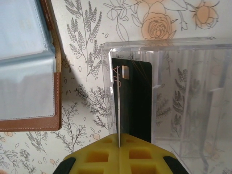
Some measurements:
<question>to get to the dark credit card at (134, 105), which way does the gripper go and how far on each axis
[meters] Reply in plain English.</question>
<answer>0.013 m right, 0.009 m up and 0.029 m forward from the fingertips.</answer>
